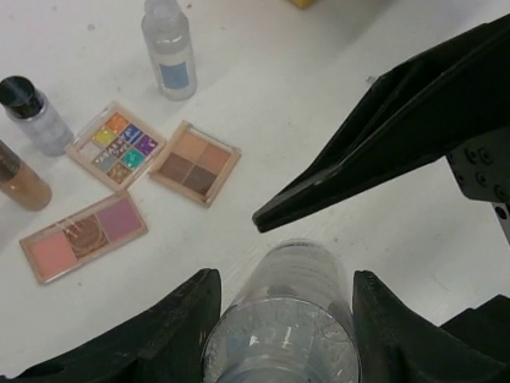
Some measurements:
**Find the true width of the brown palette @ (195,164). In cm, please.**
approximately 6.7 centimeters

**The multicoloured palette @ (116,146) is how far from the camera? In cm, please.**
approximately 46.5 centimeters

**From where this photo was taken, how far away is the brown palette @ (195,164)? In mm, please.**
approximately 471 millimeters

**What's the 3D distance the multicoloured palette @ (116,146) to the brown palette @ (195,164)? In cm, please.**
approximately 7.8 centimeters

